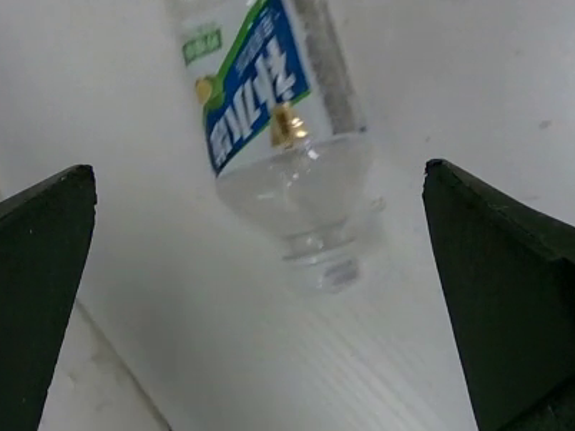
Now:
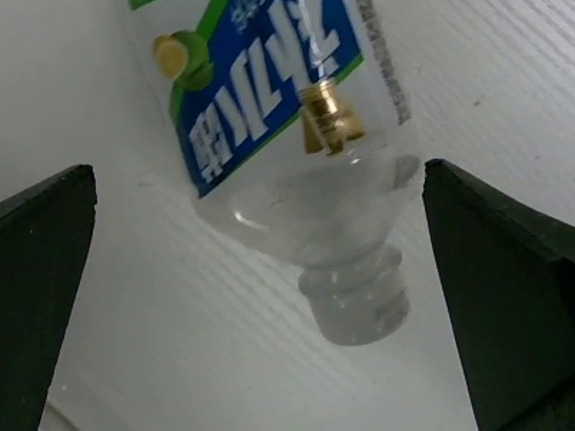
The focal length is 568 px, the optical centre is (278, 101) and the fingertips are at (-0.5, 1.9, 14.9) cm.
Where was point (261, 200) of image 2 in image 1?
[248, 178]
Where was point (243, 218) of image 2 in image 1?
[240, 192]
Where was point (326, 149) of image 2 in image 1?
[284, 143]
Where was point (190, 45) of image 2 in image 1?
[214, 83]
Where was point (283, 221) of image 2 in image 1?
[264, 195]
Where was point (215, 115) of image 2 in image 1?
[224, 123]
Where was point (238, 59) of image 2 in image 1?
[238, 91]
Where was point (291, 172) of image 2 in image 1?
[262, 157]
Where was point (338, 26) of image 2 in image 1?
[295, 71]
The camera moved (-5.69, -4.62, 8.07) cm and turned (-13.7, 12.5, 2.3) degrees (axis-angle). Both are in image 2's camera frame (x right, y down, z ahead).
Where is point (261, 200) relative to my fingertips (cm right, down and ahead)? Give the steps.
Same point in image 1: (248, 178)
Lens distortion: small
With the camera's turn undone = (248, 178) rotated by (13.7, -12.5, -2.3) degrees = (121, 45)
Parallax in y = 45 - 200 = -155 px
Pixels from centre = 45 - 101 = -56 px
Depth = (focal length × move down - pixels from centre × move ahead) / parallax = (568 × (-4.62) - (-56) × 8.07) / (-155) = (-2624.16 - (-451.92)) / (-155) = -2172.24 / (-155) = 14.0 cm
Right of the camera = (x - centre x) × depth / focal length = (261 - 278) × 14.0 / 568 = -0.4 cm
Down from the camera = (y - centre y) × depth / focal length = (200 - 101) × 14.0 / 568 = 2.4 cm
Offset = (right, down, depth) - fingertips = (-0.4, 2.4, 14.0) - (-0.5, 1.9, 14.9) = (0.1, 0.5, -0.9) cm
Would closing now pinch that exact spot? yes
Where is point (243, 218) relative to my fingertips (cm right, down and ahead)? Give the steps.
Same point in image 1: (240, 192)
Lens distortion: small
With the camera's turn undone = (240, 192) rotated by (13.7, -12.5, -2.3) degrees = (113, 60)
Parallax in y = 60 - 218 = -158 px
Pixels from centre = 60 - 101 = -41 px
Depth = (focal length × move down - pixels from centre × move ahead) / parallax = (568 × (-4.62) - (-41) × 8.07) / (-158) = (-2624.16 - (-330.87)) / (-158) = -2293.29 / (-158) = 14.5 cm
Right of the camera = (x - centre x) × depth / focal length = (243 - 278) × 14.5 / 568 = -0.9 cm
Down from the camera = (y - centre y) × depth / focal length = (218 - 101) × 14.5 / 568 = 3.0 cm
Offset = (right, down, depth) - fingertips = (-0.9, 3.0, 14.5) - (-0.5, 1.9, 14.9) = (-0.4, 1.1, -0.4) cm
Would closing now pinch that exact spot? yes
